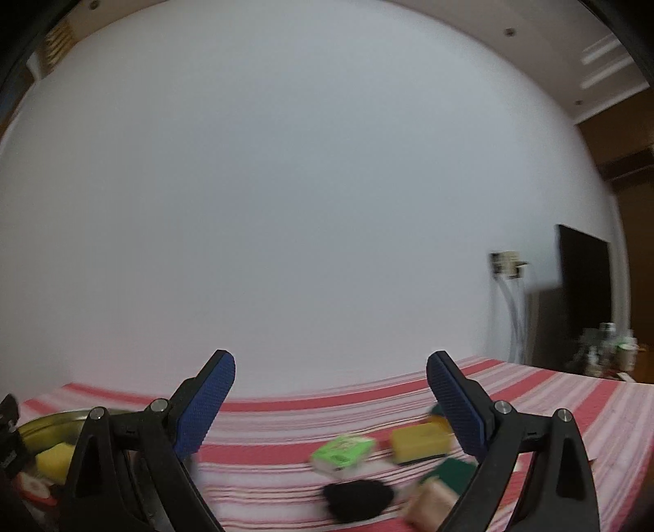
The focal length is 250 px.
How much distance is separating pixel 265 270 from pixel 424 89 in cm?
79.8

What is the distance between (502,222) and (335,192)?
24.71 inches

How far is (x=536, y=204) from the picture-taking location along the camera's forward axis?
32.21 inches

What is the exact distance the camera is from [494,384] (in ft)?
1.294

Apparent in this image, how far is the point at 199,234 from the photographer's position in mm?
456

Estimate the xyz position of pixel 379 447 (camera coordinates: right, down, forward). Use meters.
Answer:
(0.062, 0.204, 0.261)

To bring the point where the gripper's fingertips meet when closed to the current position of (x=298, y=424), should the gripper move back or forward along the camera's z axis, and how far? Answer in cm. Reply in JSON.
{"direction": "forward", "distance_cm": 21.0}

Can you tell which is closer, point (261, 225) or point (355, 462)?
point (355, 462)

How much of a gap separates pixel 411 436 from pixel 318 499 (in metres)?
0.134

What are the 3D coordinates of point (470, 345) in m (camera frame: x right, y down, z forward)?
(0.411, 0.183, 0.643)

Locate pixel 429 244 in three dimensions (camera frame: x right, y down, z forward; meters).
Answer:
(0.258, -0.098, 0.616)

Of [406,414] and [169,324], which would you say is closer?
[406,414]

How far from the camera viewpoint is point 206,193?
46.2cm

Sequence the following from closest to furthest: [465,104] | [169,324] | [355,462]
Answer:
[355,462], [169,324], [465,104]

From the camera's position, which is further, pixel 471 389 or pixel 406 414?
pixel 406 414

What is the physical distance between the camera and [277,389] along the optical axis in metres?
0.485

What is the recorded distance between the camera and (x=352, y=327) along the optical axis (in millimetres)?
541

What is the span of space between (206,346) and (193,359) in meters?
0.041

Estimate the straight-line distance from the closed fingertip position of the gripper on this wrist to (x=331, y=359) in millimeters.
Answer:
413

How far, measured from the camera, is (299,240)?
1.693 feet

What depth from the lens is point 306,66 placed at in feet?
1.707

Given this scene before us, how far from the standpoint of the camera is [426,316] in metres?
0.599

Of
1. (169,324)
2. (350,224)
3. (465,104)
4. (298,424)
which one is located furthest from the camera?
(465,104)

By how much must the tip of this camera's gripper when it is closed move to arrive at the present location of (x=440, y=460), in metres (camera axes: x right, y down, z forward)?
(0.122, 0.161, 0.080)

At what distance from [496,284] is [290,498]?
80.7 centimetres

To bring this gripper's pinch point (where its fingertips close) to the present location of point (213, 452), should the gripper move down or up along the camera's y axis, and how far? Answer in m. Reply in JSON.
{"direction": "down", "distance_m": 0.173}

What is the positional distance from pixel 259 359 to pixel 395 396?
0.276 metres
